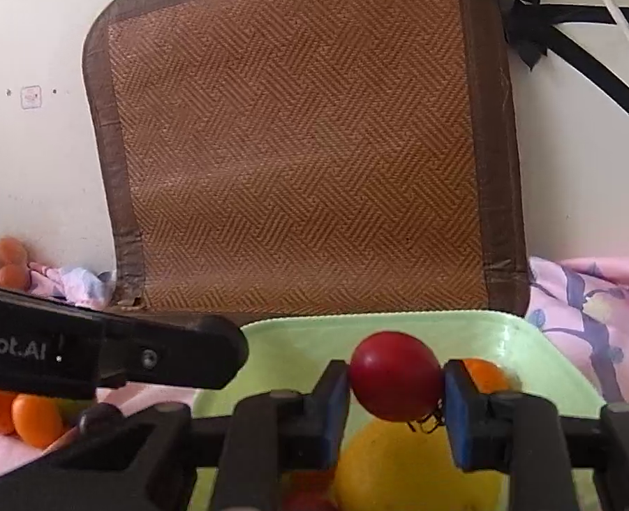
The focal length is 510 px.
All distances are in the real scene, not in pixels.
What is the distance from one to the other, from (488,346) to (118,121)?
0.396 metres

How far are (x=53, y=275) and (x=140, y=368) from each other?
1.403 feet

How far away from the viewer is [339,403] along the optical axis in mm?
120

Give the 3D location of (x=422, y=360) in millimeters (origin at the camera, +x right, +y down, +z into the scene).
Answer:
(29, 29, 138)

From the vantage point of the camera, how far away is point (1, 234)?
572 mm

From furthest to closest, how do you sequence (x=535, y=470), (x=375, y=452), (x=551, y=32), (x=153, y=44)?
1. (x=153, y=44)
2. (x=551, y=32)
3. (x=375, y=452)
4. (x=535, y=470)

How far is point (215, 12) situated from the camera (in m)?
0.418

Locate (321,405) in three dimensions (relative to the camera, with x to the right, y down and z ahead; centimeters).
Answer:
(0.1, 3.3, 11.2)

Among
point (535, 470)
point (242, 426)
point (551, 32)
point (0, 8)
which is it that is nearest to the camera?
point (535, 470)

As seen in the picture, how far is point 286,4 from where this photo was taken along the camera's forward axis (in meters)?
0.401

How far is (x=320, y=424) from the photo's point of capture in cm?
10.3

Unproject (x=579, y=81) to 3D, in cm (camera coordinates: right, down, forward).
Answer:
(21.8, -14.8, 38.0)

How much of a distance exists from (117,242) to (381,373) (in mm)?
444

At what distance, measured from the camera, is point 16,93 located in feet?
1.677

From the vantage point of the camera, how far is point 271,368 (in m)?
0.298

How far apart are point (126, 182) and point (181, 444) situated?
0.452 metres

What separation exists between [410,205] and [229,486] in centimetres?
36.8

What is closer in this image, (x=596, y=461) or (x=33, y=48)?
(x=596, y=461)

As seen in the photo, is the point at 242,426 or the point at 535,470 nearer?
the point at 535,470

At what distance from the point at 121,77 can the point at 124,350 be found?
1.208 feet

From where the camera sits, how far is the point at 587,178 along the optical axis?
0.403m

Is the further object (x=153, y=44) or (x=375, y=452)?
(x=153, y=44)

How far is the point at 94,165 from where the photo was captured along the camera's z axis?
1.681ft
